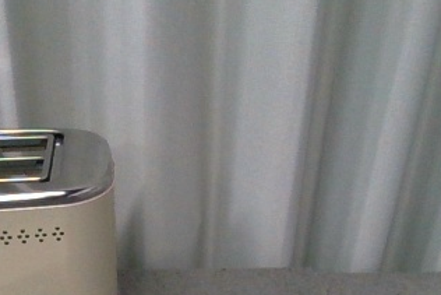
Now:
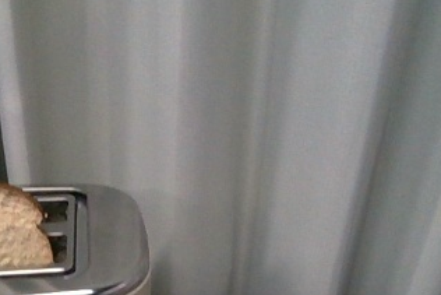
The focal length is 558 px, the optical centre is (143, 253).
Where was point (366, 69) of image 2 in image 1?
[302, 28]
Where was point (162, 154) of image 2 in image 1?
[133, 109]
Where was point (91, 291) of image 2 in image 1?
[62, 193]
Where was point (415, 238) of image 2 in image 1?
[360, 188]
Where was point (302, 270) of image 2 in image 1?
[260, 218]
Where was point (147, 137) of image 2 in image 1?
[120, 96]
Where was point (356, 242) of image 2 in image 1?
[309, 194]
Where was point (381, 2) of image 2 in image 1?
out of view
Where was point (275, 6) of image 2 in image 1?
out of view
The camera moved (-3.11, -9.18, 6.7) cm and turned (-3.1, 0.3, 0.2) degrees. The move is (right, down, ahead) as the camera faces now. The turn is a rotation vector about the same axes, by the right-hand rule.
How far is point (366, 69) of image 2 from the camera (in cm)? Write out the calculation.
Match in image 1: (302, 28)
Lens distortion: small
Without the rotation = (302, 28) rotated by (3.1, -0.3, -0.2) degrees = (302, -8)
Shift in y = -8 - 69 = -77 px
Pixels from centre = -8 - 253 = -261 px
Depth = (focal length * move down - pixels from centre * move ahead) / shift = (558 * (-9.18) - (-261) * 6.7) / (-77) = (-5122.44 - (-1748.7)) / (-77) = -3373.74 / (-77) = 43.8 cm
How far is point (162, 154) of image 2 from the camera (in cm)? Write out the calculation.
Match in image 1: (133, 109)
Lens distortion: small
Without the rotation = (133, 109) rotated by (3.1, -0.3, -0.2) degrees = (129, 76)
Shift in y = 76 - 154 = -78 px
Pixels from centre = 76 - 253 = -177 px
Depth = (focal length * move down - pixels from centre * move ahead) / shift = (558 * (-9.18) - (-177) * 6.7) / (-78) = (-5122.44 - (-1185.9)) / (-78) = -3936.54 / (-78) = 50.5 cm
